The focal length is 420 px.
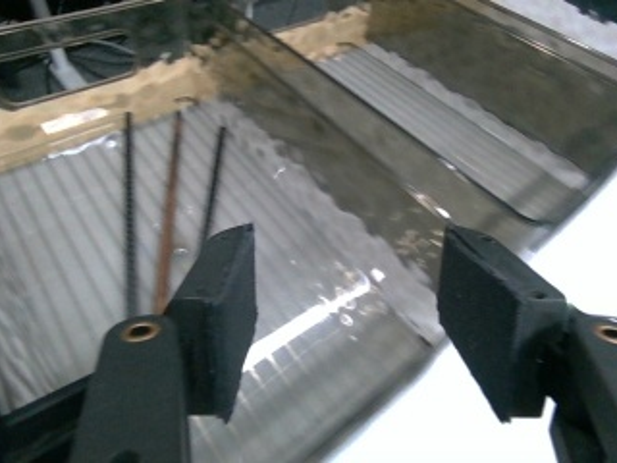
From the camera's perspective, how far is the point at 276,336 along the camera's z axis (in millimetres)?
207

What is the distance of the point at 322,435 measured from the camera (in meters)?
0.182

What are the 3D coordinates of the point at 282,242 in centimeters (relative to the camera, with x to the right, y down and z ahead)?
(-1.5, 0.6, 24.3)

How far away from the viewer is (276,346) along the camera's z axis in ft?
0.669

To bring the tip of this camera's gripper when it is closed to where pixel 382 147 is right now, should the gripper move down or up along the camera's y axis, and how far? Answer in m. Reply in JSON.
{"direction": "up", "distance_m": 0.050}

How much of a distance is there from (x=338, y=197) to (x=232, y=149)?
0.101 metres

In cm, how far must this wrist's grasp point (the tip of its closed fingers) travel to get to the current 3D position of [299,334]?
10.6

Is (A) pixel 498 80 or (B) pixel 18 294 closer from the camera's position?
(B) pixel 18 294

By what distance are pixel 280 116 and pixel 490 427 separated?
188 mm

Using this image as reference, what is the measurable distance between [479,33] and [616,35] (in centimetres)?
17.4

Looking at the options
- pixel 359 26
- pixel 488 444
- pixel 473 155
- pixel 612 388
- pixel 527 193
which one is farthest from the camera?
pixel 359 26

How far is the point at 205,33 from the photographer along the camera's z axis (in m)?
0.273

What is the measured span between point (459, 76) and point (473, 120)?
0.038 meters

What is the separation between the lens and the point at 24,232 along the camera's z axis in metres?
0.230

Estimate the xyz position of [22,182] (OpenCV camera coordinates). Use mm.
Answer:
(-172, -30, 251)

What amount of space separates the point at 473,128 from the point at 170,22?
23.6 cm

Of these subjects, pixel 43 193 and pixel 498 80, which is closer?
pixel 43 193

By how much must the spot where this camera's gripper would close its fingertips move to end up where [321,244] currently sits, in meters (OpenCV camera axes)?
(-0.003, 0.000, 0.132)

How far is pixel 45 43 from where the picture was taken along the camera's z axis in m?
0.234

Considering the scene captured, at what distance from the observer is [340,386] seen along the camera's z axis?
0.640 ft

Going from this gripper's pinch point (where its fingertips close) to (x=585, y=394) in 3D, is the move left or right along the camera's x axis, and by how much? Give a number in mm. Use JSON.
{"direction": "right", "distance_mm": 29}

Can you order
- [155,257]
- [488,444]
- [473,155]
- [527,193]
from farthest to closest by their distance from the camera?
[473,155]
[527,193]
[155,257]
[488,444]

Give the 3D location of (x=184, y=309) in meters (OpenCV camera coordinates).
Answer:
(-0.021, 0.013, 0.072)

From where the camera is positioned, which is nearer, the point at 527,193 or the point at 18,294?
the point at 18,294

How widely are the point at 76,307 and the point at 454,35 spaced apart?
0.318m

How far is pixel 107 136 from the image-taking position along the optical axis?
28.3 centimetres

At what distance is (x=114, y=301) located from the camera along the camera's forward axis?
21.0 cm
